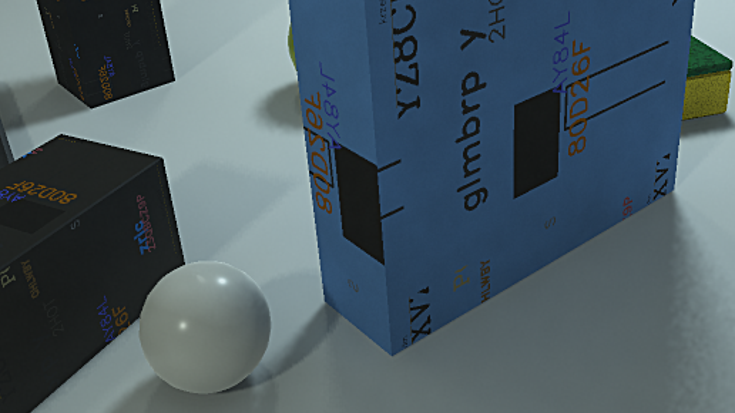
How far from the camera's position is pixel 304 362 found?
408 millimetres

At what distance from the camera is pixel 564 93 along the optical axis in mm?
408

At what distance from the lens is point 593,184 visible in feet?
1.48

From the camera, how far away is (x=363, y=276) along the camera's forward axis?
15.68 inches

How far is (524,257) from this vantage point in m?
0.44

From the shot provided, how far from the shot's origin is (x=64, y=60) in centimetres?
66.9
